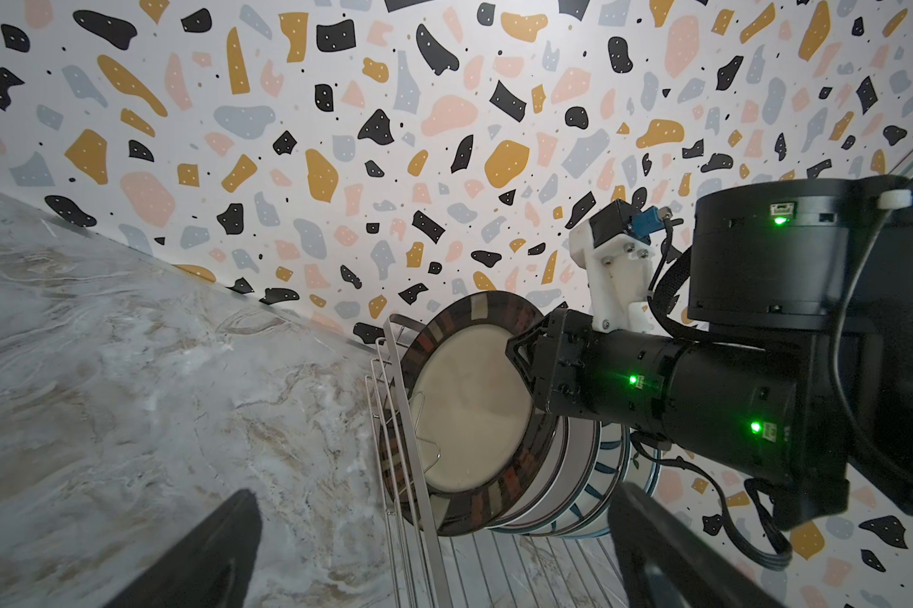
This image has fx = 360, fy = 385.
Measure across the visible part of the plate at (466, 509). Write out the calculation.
True size ~ 19.5 cm
Edge pixels: (461, 298), (507, 509)
Size in the image = sqrt((507 - 461)**2 + (509 - 298)**2) = 216 px
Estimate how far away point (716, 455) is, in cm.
17.0
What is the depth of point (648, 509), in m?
0.082
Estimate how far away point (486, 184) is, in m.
0.514
